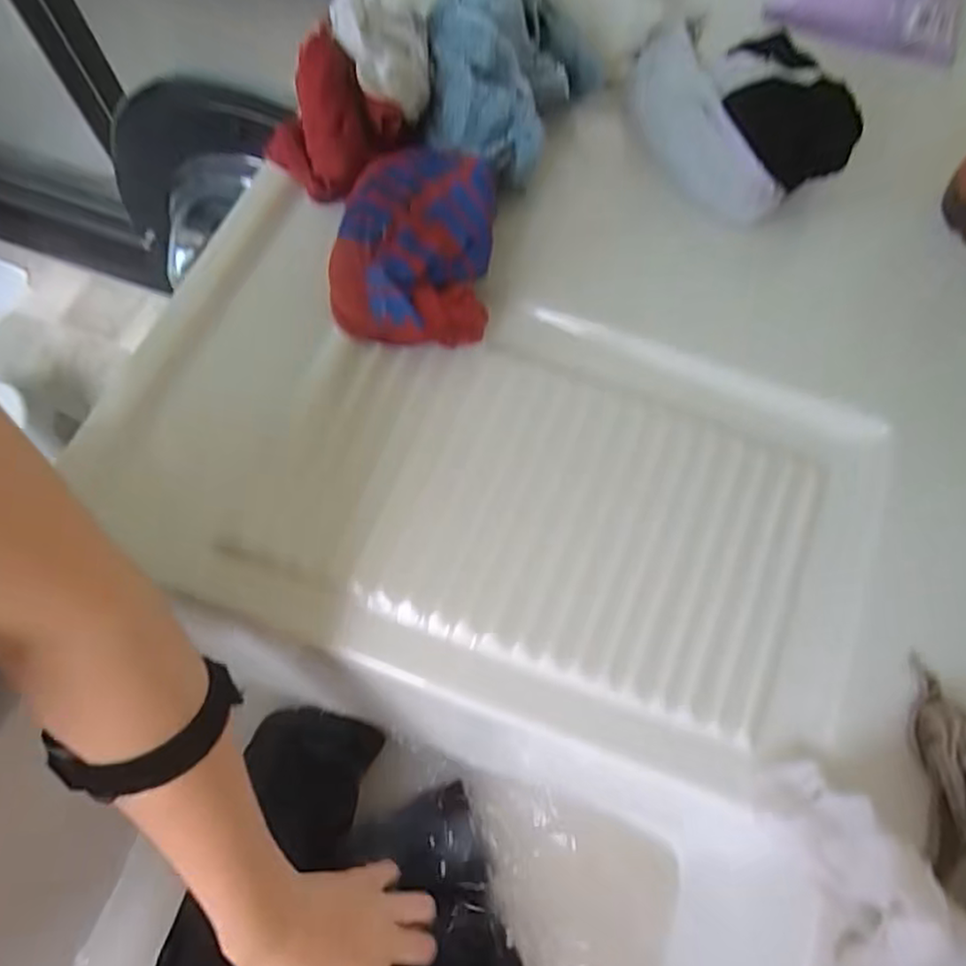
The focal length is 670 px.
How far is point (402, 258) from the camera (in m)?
0.40
